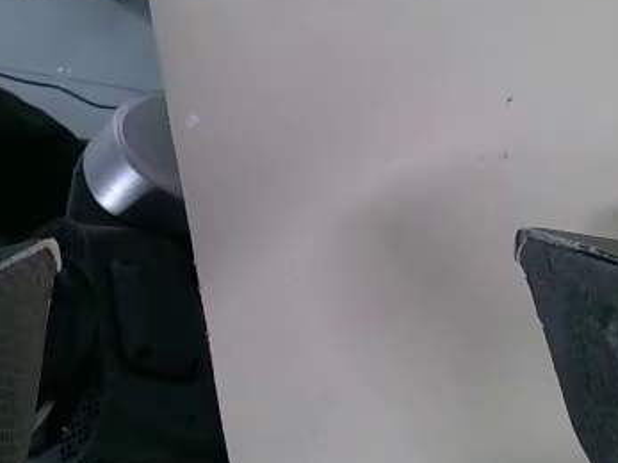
Query: Say how far the surface at column 378, row 8 is from the surface at column 538, row 141.
(A) 0.167 m (B) 0.056 m (C) 0.096 m (D) 0.032 m
Result: (B) 0.056 m
Query: How much is the distance from the surface at column 319, row 202 to the surface at column 319, row 268?
Result: 0.016 m
Query: depth from camera for the surface at column 319, row 268
(A) 0.225 m (B) 0.150 m
Result: (B) 0.150 m
